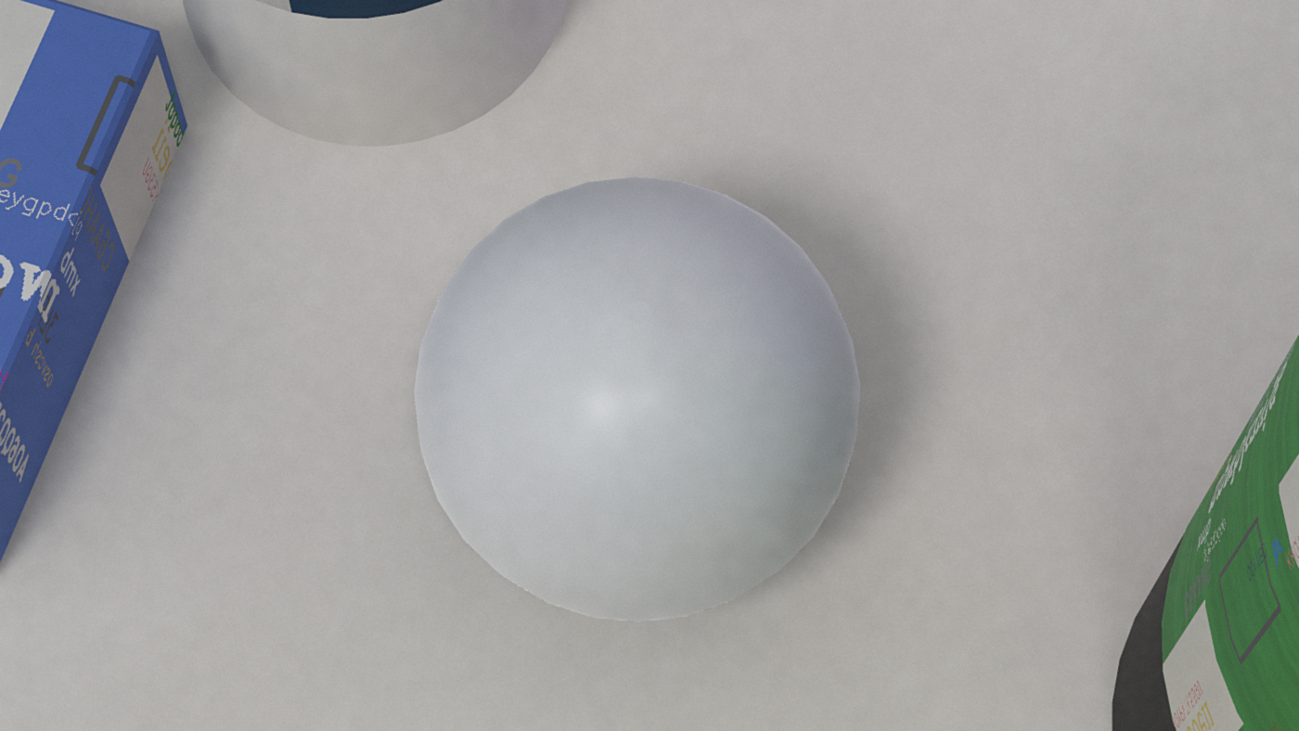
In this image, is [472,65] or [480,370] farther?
[472,65]

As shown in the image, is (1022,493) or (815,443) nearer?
(815,443)

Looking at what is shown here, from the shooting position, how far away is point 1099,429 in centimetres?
42.0

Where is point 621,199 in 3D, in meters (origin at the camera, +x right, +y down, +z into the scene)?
(-0.004, -0.022, 0.374)

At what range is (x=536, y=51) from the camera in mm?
437

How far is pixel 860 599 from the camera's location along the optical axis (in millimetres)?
410

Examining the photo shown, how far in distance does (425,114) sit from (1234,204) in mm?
122

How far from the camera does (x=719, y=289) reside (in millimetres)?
364

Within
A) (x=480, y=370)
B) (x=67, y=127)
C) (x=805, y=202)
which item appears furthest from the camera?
(x=805, y=202)

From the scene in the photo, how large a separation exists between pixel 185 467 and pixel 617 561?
0.264ft

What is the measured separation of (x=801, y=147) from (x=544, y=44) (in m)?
0.042

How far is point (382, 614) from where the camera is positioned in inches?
16.07

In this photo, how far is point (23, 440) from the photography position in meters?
0.403

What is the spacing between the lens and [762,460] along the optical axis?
1.196 feet

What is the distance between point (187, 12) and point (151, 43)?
26mm

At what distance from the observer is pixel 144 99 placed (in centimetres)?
41.1

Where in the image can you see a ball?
(636,399)

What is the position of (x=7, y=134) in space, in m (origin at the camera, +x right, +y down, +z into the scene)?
(-0.089, -0.032, 0.400)
